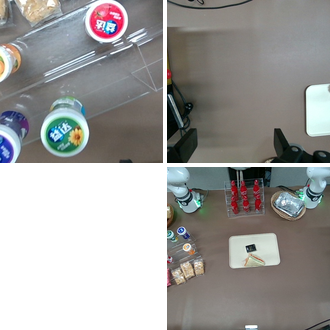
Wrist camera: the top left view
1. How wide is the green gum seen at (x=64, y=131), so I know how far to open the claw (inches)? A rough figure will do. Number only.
2
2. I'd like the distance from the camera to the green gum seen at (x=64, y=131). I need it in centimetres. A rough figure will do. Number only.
26
